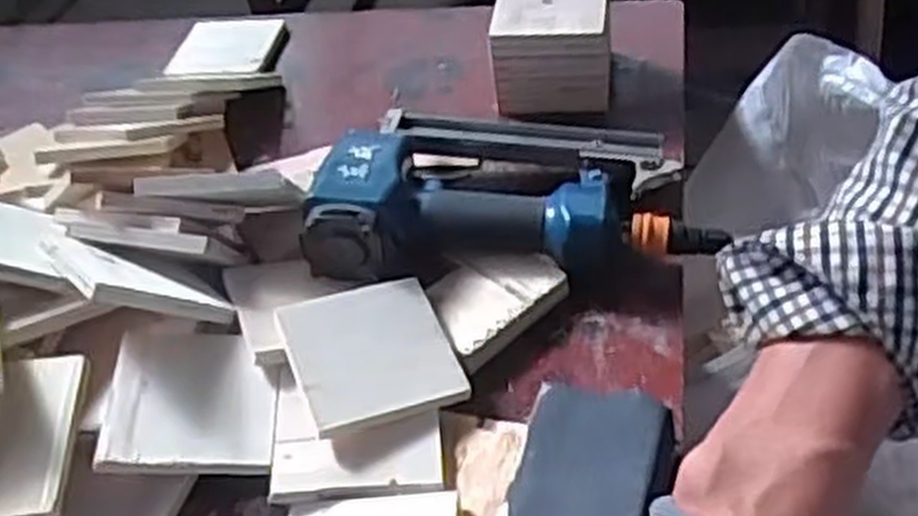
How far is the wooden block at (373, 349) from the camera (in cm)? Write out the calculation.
Edge pixels: (294, 380), (449, 339)
Actual span ≈ 9.4 cm
Apparent span = √((449 − 294)² + (380 − 339)²) = 160 px
Focal length ≈ 1010 px
Distance = focal length × actual span ÷ apparent span = 1010 × 9.4 ÷ 160 = 59.3 cm
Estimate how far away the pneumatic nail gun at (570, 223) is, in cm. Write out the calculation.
Edge pixels: (302, 253), (727, 234)
Actual span ≈ 29.0 cm
Apparent span = √((727 − 302)² + (253 − 234)²) = 425 px
Distance = focal length × actual span ÷ apparent span = 1010 × 29.0 ÷ 425 = 68.9 cm
